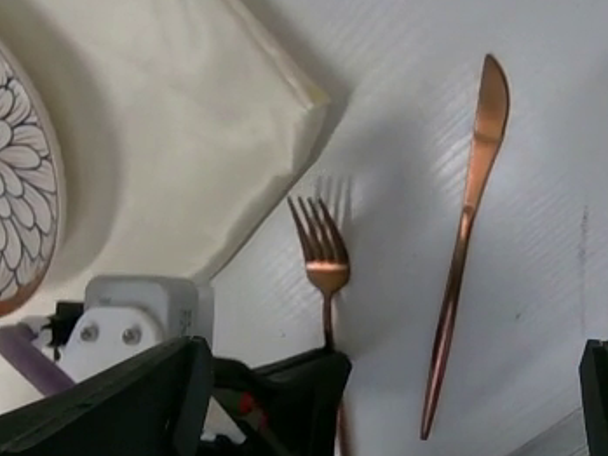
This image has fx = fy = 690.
<question>What's the z-distance of pixel (x=248, y=105) from the camera in centimeters? Round it.</question>
<answer>36</answer>
<question>Could you tell me how far apart pixel (x=251, y=326) and pixel (x=248, y=105) really are in centimeters? Round it.</question>
<answer>13</answer>
<question>what is distance of pixel (x=537, y=100) to the camera
(in centimeters) Round it.</question>
<answer>31</answer>
<question>Tell me the distance from the viewpoint to pixel (x=441, y=300). (in centimeters) Round it.</question>
<answer>36</answer>
<question>Which sits further from the lens, pixel (x=309, y=298) or pixel (x=537, y=319)?</question>
<answer>pixel (x=309, y=298)</answer>
<question>If I drew a straight line from pixel (x=270, y=322) to pixel (x=537, y=100), how long would it be in centimeters? Round it.</question>
<answer>20</answer>
